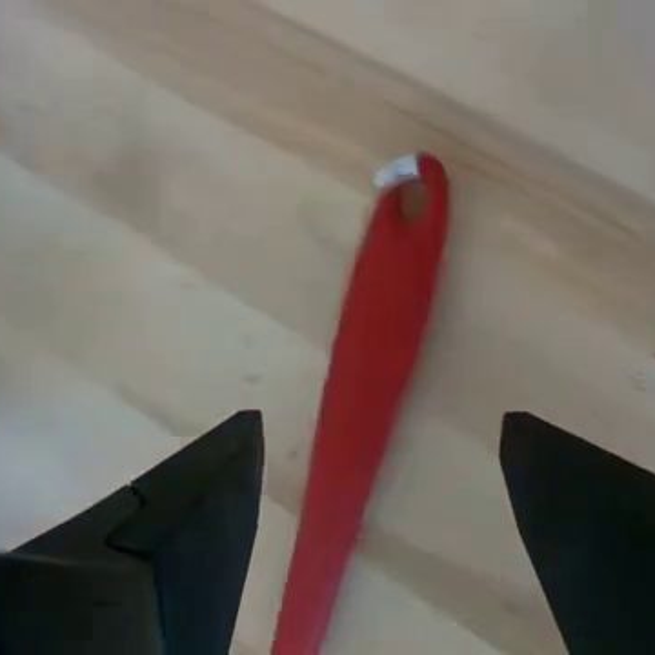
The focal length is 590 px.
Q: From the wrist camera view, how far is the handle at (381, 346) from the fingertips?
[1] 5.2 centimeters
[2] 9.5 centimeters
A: 1
